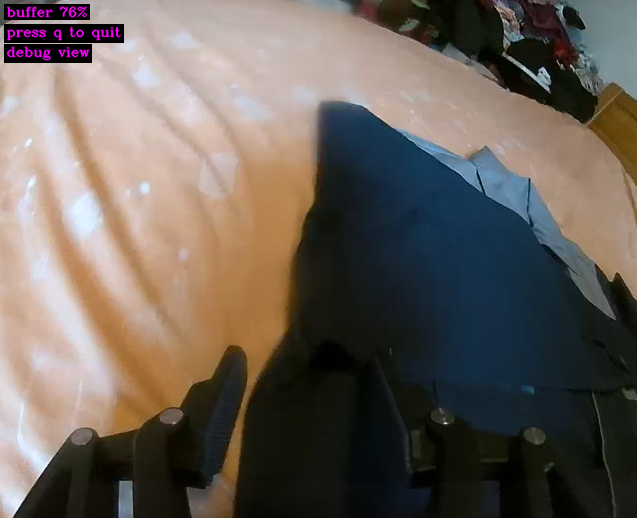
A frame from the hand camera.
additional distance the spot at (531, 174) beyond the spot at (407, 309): 321 mm.
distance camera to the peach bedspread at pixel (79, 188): 124 mm.
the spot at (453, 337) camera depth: 154 mm.
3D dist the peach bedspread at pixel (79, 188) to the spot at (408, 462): 174 mm.
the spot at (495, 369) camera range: 150 mm.
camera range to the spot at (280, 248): 159 mm.
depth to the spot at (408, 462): 59 mm.
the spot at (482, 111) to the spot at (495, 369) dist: 644 mm.
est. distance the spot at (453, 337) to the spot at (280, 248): 102 mm.
